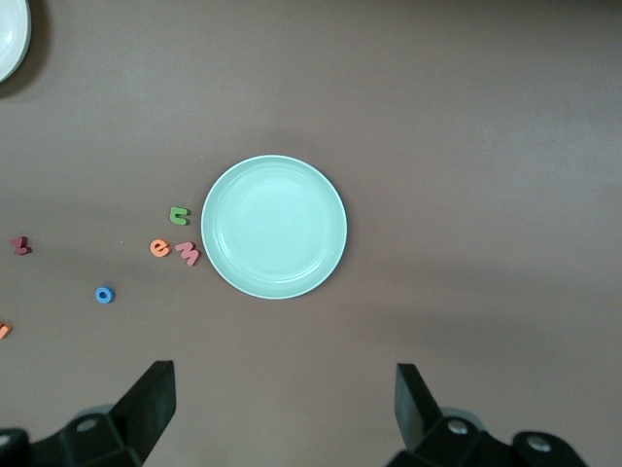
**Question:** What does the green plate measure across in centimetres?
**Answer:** 19.8

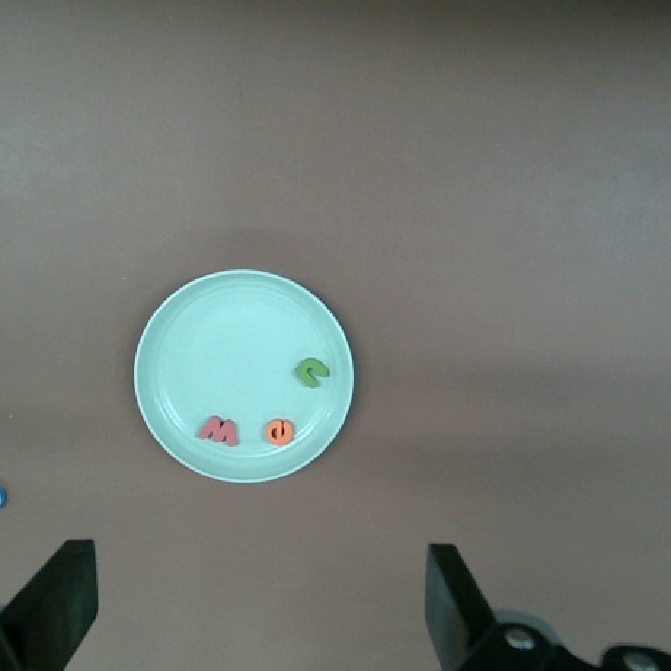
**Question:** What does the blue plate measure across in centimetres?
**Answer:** 19.8

